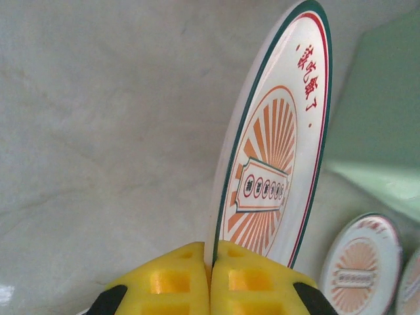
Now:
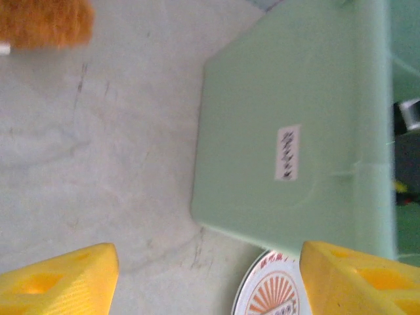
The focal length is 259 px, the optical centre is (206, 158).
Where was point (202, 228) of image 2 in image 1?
[324, 170]
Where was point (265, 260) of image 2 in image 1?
[363, 222]
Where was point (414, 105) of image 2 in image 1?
out of view
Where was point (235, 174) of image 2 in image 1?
[387, 119]
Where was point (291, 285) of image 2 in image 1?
[377, 258]
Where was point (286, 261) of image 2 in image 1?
[378, 234]
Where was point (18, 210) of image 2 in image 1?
[222, 96]
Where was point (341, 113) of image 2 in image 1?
out of view
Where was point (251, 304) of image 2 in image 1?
[342, 256]
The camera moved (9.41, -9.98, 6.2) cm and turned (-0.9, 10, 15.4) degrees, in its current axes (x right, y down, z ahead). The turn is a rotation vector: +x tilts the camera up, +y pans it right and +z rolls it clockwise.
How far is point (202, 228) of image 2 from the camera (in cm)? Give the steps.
Same point in image 1: (324, 170)
Lens distortion: small
Without the rotation = (324, 170) rotated by (0.9, -10, -15.4) degrees = (272, 141)
Parallax in y = 141 - 228 = -87 px
Pixels from centre = 141 - 158 = -17 px
Depth = (focal length * move down - pixels from centre * move ahead) / parallax = (259 * (-9.98) - (-17) * 6.2) / (-87) = (-2584.82 - (-105.4)) / (-87) = -2479.42 / (-87) = 28.5 cm
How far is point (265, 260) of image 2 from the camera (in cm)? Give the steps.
Same point in image 1: (363, 222)
Lens distortion: small
Without the rotation = (363, 222) rotated by (0.9, -10, -15.4) degrees = (316, 178)
Parallax in y = 178 - 260 = -82 px
Pixels from centre = 178 - 158 = 20 px
Depth = (focal length * move down - pixels from centre * move ahead) / parallax = (259 * (-9.98) - 20 * 6.2) / (-82) = (-2584.82 - 124) / (-82) = -2708.82 / (-82) = 33.0 cm
